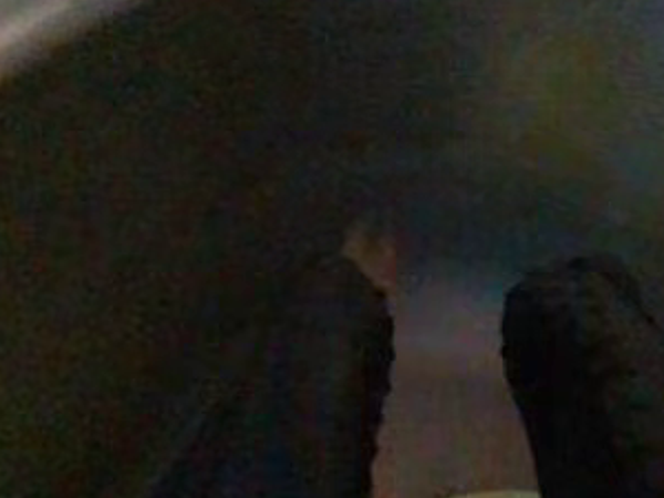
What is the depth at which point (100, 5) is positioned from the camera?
0.17m

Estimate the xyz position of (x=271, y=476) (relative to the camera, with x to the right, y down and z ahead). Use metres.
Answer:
(-0.004, 0.016, 0.063)

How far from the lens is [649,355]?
7.5 centimetres

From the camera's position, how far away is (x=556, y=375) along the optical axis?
0.265 feet

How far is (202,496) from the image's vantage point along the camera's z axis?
6.4cm

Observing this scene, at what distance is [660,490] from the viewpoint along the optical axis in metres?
0.06

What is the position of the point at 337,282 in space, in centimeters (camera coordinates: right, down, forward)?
(0.1, 0.3, 9.0)

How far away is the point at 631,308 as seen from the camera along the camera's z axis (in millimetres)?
85

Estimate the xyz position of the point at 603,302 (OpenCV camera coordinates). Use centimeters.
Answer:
(2.6, 0.5, 8.4)

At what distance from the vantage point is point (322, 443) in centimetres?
6.7

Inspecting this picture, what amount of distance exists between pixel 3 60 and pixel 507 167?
178mm

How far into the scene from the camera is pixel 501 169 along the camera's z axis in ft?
0.95

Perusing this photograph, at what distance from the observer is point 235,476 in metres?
0.06
